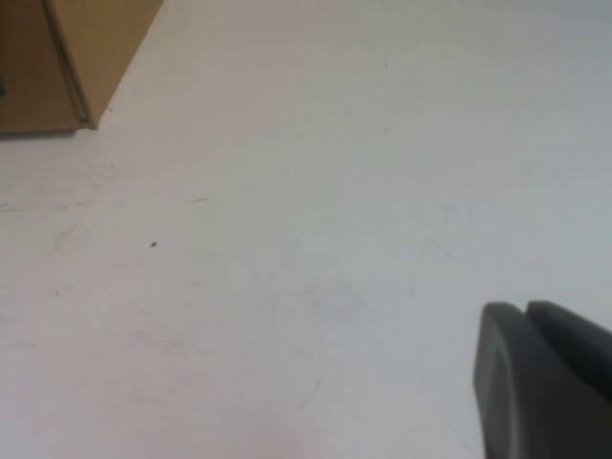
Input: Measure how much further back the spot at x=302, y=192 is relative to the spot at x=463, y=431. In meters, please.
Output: It's 0.129 metres deeper.
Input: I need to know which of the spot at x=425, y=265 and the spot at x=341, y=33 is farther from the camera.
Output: The spot at x=341, y=33 is the more distant one.
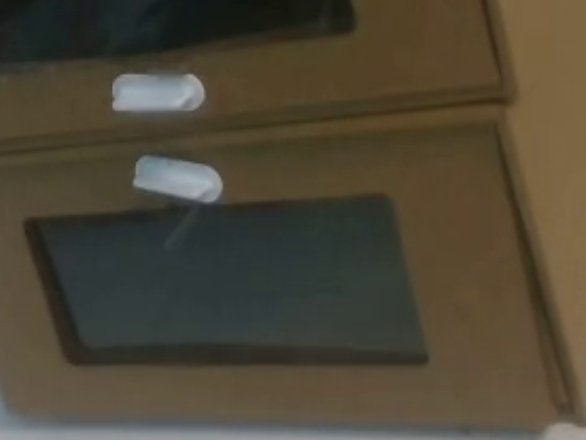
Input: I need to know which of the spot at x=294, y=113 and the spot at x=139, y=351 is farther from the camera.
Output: The spot at x=139, y=351 is the more distant one.
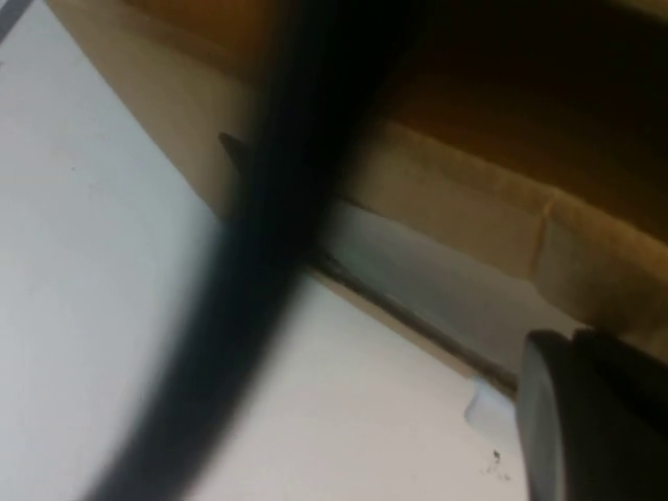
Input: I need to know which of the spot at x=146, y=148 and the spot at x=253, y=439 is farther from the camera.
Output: The spot at x=146, y=148 is the more distant one.
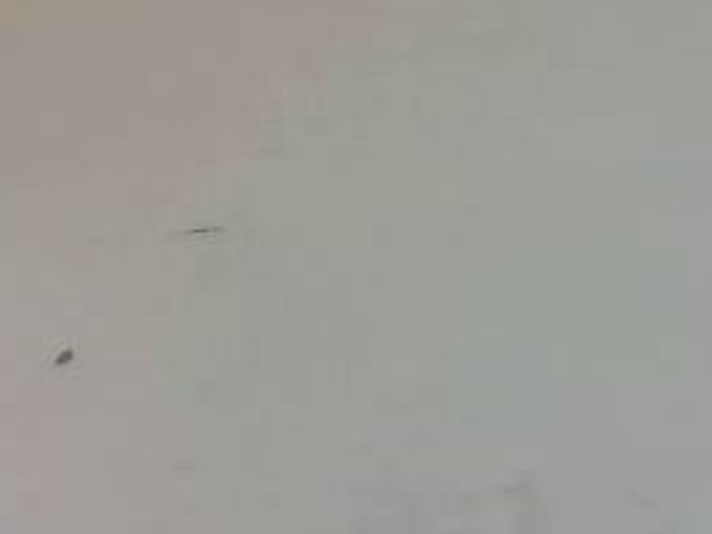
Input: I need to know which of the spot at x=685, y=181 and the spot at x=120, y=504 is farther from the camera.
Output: The spot at x=685, y=181 is the more distant one.
